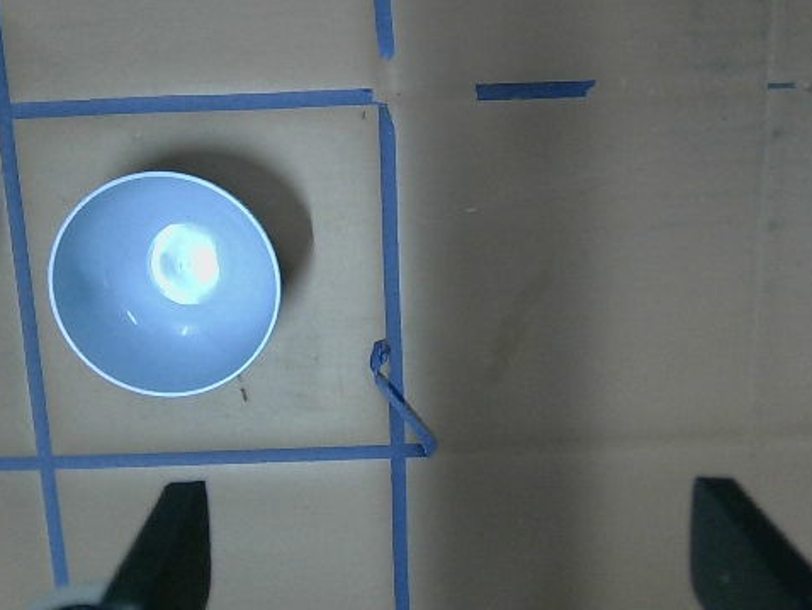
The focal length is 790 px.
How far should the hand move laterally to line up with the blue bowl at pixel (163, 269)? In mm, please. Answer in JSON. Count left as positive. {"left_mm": 162}
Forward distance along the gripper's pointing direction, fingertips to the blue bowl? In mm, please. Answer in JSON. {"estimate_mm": 350}
